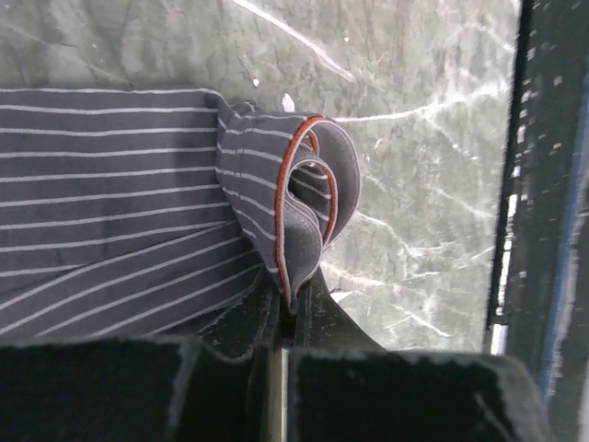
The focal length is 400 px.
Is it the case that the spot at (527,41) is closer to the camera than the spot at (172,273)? No.
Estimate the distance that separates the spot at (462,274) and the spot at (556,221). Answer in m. 0.085
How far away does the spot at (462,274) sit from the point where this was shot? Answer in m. 0.221
